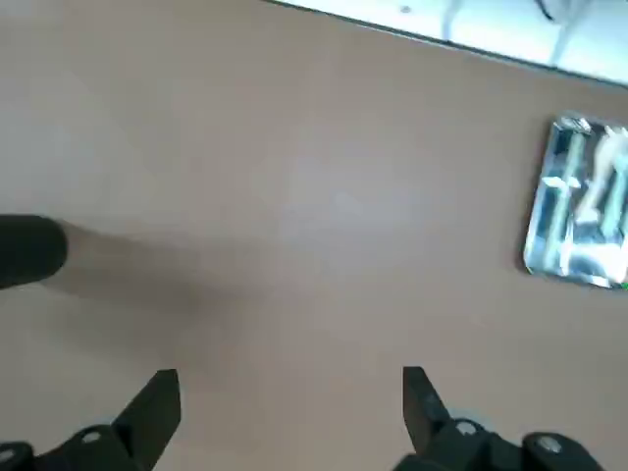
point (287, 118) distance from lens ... 22 inches.
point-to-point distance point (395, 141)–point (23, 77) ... 21 inches.
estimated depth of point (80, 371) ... 22 inches.
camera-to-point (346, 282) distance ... 23 inches.
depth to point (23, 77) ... 21 inches.
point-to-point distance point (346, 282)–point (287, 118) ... 10 inches.
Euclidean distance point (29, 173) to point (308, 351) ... 19 inches.
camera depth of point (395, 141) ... 23 inches.
